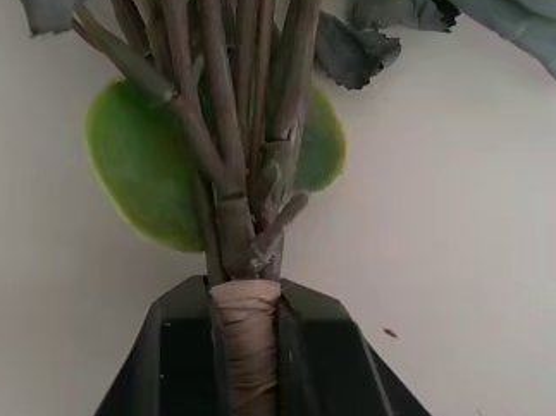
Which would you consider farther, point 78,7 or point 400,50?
point 400,50

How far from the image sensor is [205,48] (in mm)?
100

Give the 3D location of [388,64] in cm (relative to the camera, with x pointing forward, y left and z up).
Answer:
(13.8, -2.1, 2.8)

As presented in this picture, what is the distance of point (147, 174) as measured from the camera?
100mm

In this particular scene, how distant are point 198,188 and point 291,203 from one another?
0.013 meters

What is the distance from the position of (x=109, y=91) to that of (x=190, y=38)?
0.015 meters

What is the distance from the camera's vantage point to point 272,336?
0.090 m

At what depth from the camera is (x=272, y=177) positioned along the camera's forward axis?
0.319 feet

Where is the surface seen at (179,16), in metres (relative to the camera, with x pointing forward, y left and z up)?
(0.101, 0.014, 0.028)

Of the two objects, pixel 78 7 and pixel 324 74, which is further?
pixel 324 74

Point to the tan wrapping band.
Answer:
(252,356)

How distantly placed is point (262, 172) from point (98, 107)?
0.091ft

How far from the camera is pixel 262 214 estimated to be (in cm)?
9.7

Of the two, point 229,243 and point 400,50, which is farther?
point 400,50

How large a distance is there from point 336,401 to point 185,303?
1.03 inches

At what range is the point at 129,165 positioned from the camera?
0.328 feet

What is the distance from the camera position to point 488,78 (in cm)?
14.2

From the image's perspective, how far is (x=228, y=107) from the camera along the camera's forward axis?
9.8cm
